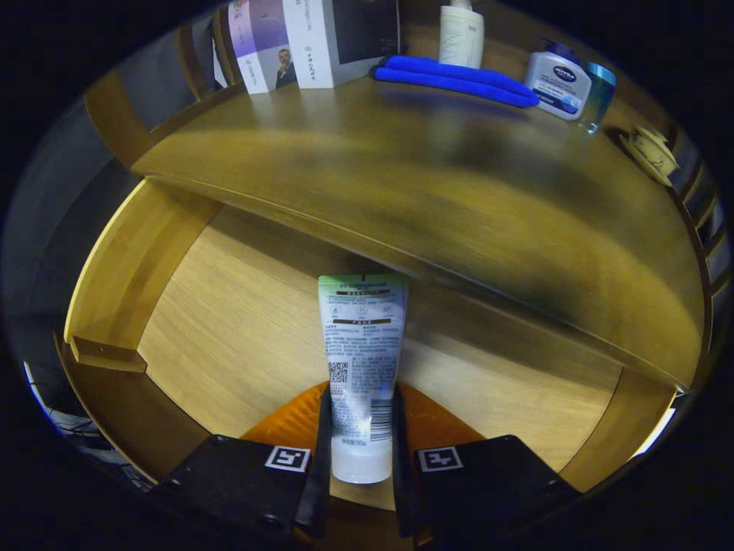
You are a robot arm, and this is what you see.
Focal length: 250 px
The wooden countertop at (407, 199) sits 3.5 in from the camera.
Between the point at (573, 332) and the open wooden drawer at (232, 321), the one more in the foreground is the point at (573, 332).
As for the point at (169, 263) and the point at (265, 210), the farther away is the point at (169, 263).
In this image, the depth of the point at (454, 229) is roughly 3.3 in.
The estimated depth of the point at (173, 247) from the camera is 7.6 in.
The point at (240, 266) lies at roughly 8.3 in from the camera.
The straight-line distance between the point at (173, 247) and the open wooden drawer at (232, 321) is 4.3 in.
